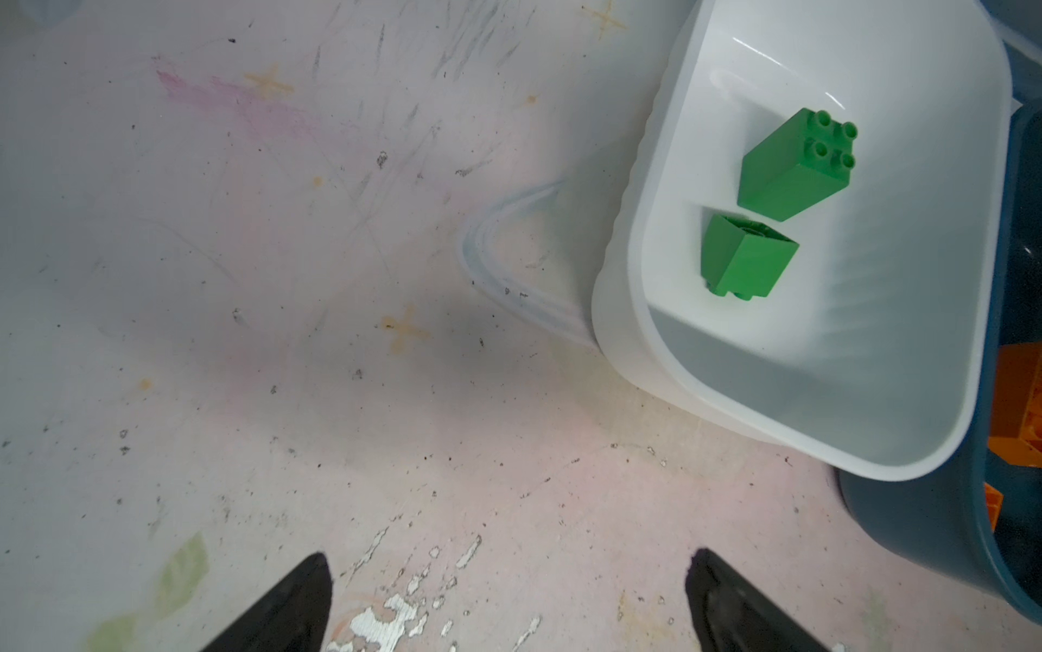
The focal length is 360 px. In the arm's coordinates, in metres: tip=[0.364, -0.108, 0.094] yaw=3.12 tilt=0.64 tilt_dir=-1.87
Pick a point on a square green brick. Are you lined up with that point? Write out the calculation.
Square green brick: pixel (747, 254)
Spot straight below the gripper: (468, 492)
Gap right in the picture ≈ 0.139 m
Gap up in the picture ≈ 0.109 m
Picture right, in the arm's axes = (cos(yaw), sin(yaw)) = (cos(3.12), sin(3.12)) = (-1.000, 0.022)
Picture up, in the arm's axes = (-sin(yaw), cos(yaw)) = (-0.022, -1.000)
Move = gap right · picture right + gap up · picture up = 0.139 · (-1.000, 0.022) + 0.109 · (-0.022, -1.000) = (-0.141, -0.106) m
Goal = tip + move = (0.364, -0.108) + (-0.141, -0.106) = (0.223, -0.214) m
Distance to move = √((-0.141)² + (-0.106)²) = 0.176 m
Lined up (within 0.02 m)? 0.176 ≥ 0.02, so no
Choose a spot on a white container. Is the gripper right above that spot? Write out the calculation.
White container: pixel (837, 368)
Spot straight below the gripper: (468, 492)
Gap right in the picture ≈ 0.204 m
Gap up in the picture ≈ 0.057 m
Picture right, in the arm's axes = (cos(yaw), sin(yaw)) = (cos(3.12), sin(3.12)) = (-1.000, 0.022)
Picture up, in the arm's axes = (-sin(yaw), cos(yaw)) = (-0.022, -1.000)
Move = gap right · picture right + gap up · picture up = 0.204 · (-1.000, 0.022) + 0.057 · (-0.022, -1.000) = (-0.205, -0.053) m
Goal = tip + move = (0.364, -0.108) + (-0.205, -0.053) = (0.159, -0.161) m
Distance to move = √((-0.205)² + (-0.053)²) = 0.212 m
Lined up (within 0.02 m)? 0.212 ≥ 0.02, so no
